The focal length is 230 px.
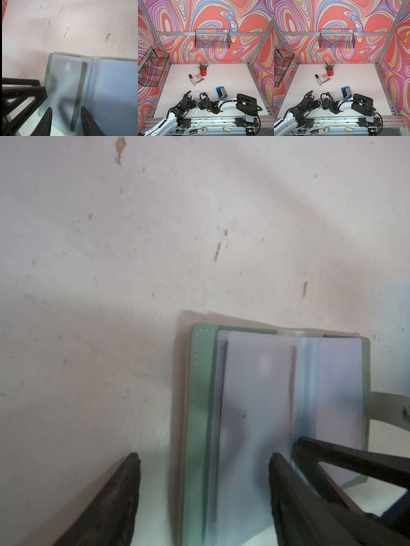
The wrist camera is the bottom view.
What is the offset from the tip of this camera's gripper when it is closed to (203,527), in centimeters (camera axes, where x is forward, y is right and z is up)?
(1.8, 0.0, -3.5)

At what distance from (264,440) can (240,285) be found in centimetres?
8.1

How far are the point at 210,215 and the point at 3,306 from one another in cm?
9.1

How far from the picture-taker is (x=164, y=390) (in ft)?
0.34

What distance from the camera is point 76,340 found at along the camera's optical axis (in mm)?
86

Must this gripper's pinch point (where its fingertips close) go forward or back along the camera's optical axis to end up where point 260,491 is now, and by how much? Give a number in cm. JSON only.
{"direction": "forward", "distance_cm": 3.4}

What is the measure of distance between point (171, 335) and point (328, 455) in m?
0.11

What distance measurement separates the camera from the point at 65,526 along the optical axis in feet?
0.28

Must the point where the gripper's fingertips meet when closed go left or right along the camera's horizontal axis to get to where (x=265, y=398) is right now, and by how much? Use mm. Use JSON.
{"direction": "right", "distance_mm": 35}

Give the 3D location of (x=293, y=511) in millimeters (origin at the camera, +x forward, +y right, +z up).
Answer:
(70, 27, -48)

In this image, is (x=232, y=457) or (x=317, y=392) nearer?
(x=232, y=457)

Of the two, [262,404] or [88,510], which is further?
[262,404]

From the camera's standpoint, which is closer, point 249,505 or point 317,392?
point 249,505

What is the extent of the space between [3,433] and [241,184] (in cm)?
14.4

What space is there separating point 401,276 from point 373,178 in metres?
0.09

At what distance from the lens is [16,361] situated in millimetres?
78

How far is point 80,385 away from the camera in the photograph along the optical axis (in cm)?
8.7

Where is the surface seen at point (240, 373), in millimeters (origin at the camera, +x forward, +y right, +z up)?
(119, 19, -15)

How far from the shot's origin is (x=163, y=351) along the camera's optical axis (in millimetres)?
103

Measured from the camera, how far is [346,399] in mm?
167

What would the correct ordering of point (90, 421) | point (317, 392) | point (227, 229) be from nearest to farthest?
point (90, 421), point (227, 229), point (317, 392)

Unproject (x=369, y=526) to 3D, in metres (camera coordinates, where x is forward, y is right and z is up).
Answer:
(0.088, 0.063, -0.066)

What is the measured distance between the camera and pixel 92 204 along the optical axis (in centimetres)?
8.7

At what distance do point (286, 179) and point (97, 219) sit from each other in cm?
11.4

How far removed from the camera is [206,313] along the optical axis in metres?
0.11

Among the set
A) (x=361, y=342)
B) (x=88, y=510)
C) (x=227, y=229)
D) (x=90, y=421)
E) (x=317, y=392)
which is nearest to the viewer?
(x=88, y=510)

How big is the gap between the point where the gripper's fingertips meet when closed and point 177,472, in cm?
2.0
